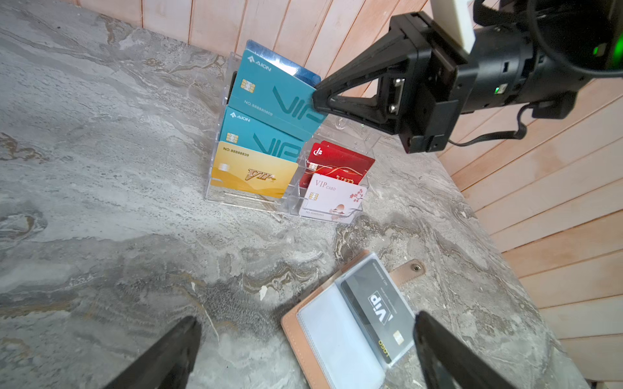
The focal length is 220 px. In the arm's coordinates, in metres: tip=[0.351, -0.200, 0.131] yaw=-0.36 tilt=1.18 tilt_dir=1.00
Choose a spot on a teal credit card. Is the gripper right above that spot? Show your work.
Teal credit card: at (245, 131)
Where the gripper would land: (234, 355)
Gap right in the picture ~ -0.039 m (measured in the arm's xy plane; from this camera angle, the point appears right of the landing spot)
Gap up in the picture ~ 0.169 m
Picture right, in the arm's axes = (cos(yaw), sin(yaw)) = (cos(-0.36), sin(-0.36)) = (0.936, -0.352)
Picture up, in the arm's axes = (-sin(yaw), cos(yaw)) = (0.352, 0.936)
Move = gap right * picture right + gap up * picture up = -0.039 * (0.936, -0.352) + 0.169 * (0.352, 0.936) = (0.023, 0.172) m
New position = tip + move = (0.351, -0.200) + (0.023, 0.172) = (0.374, -0.028) m
Distance to move = sqrt(0.023**2 + 0.172**2) = 0.174 m
Lined up (within 0.02 m)? 0.174 >= 0.02, so no
